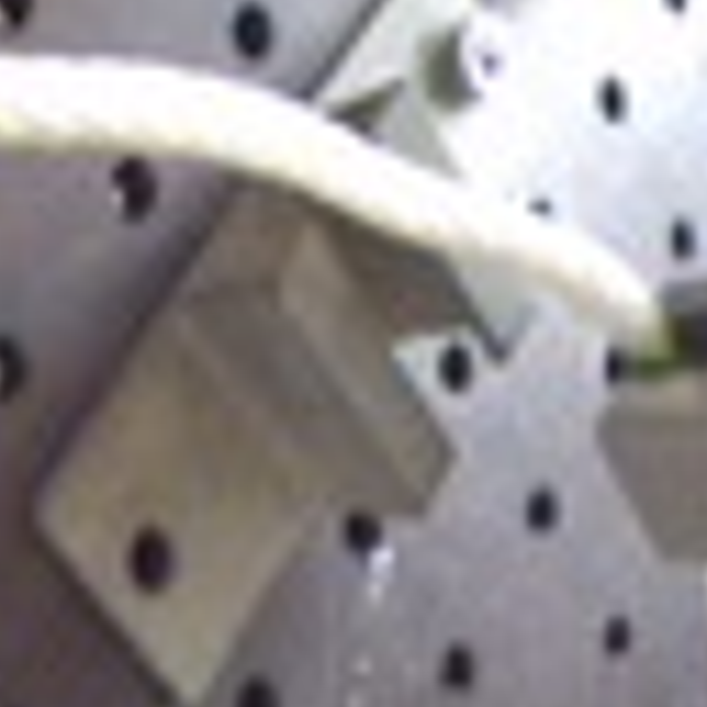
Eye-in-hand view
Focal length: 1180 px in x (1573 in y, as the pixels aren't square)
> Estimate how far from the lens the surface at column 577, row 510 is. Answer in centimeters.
About 19.3 cm.
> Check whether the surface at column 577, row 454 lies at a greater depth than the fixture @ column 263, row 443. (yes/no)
Yes.
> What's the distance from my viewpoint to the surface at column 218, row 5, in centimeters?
About 15.8 cm.
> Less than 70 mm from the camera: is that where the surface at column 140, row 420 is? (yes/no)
No.
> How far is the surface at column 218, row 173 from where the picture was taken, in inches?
About 6.2 in.
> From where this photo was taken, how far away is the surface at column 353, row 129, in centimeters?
About 14.4 cm.
